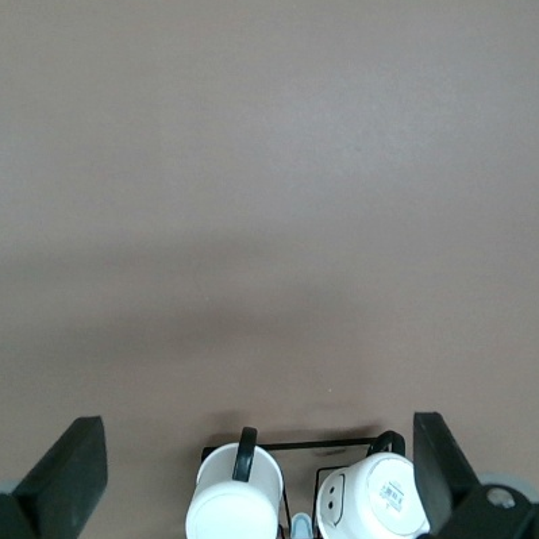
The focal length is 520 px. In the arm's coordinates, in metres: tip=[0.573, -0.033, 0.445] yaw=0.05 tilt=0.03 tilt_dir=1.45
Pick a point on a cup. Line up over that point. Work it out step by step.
Cup: pixel (233, 514)
Where the gripper would land: (280, 249)
Gap right in the image: about -0.045 m
Gap up in the image: about -0.223 m
Image right, in the arm's axes = (cos(yaw), sin(yaw)) = (cos(0.05), sin(0.05)) = (0.999, 0.050)
Image up, in the arm's axes = (-sin(yaw), cos(yaw)) = (-0.050, 0.999)
Move = gap right * image right + gap up * image up = -0.045 * (0.999, 0.050) + (-0.223) * (-0.050, 0.999) = (-0.034, -0.225) m
Target = tip + move = (0.573, -0.033) + (-0.034, -0.225) = (0.539, -0.258) m
Distance to move = sqrt((-0.034)^2 + (-0.225)^2) = 0.228 m
Already lined up (within 0.02 m)? 0.228 >= 0.02, so no
